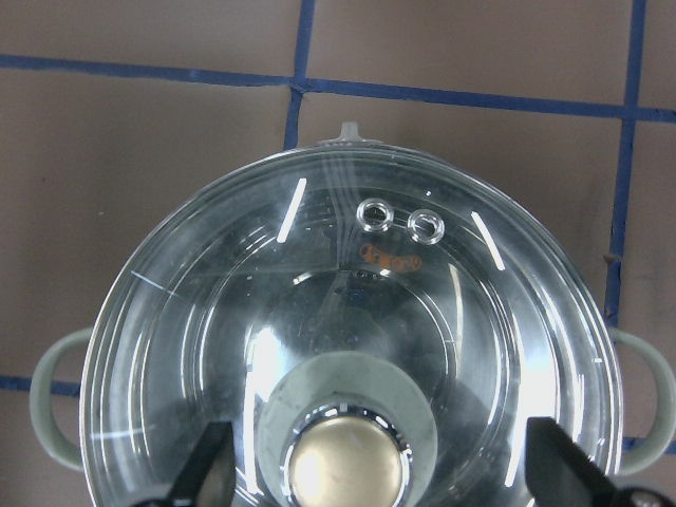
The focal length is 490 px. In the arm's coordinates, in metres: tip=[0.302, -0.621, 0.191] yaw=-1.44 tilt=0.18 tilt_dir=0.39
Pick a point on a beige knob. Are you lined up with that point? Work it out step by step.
Beige knob: at (345, 462)
Where the gripper would land: (377, 433)
Offset right in the picture ~ -0.011 m
Offset up in the picture ~ -0.009 m
Picture right, in the arm's axes = (cos(yaw), sin(yaw)) = (cos(-1.44), sin(-1.44)) = (0.130, -0.991)
Picture up, in the arm's axes = (-sin(yaw), cos(yaw)) = (0.991, 0.130)
Move = offset right * picture right + offset up * picture up = -0.011 * (0.130, -0.991) + (-0.009) * (0.991, 0.130) = (-0.010, 0.010) m
New position = tip + move = (0.302, -0.621) + (-0.010, 0.010) = (0.292, -0.611) m
Distance to move = sqrt((-0.010)**2 + 0.010**2) = 0.014 m
Lined up (within 0.02 m)? 0.014 < 0.02, so yes
